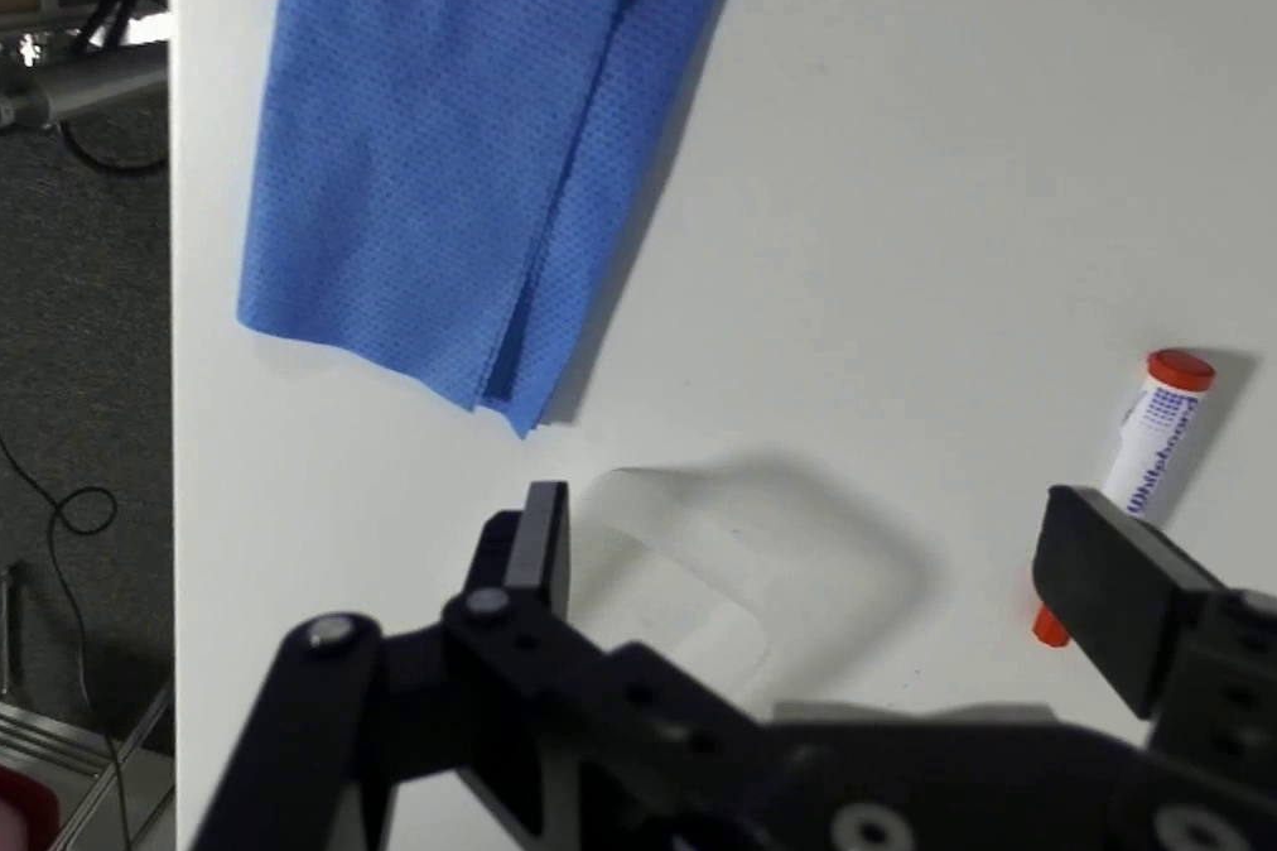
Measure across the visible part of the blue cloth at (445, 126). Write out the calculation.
Real size ≈ 13.1 cm
Edges: (271, 57), (631, 201)
Apparent size = √((631 − 271)² + (201 − 57)²) = 388 px
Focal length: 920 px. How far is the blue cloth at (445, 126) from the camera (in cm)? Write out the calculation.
Depth = focal length × real size ÷ apparent size = 920 × 13.1 ÷ 388 = 31.1 cm
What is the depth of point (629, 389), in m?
0.373
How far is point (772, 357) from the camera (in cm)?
35.7
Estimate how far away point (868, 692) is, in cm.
43.9
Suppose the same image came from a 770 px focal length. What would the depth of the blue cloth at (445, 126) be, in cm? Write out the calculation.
Depth = focal length × real size ÷ apparent size = 770 × 13.1 ÷ 388 = 26.0 cm
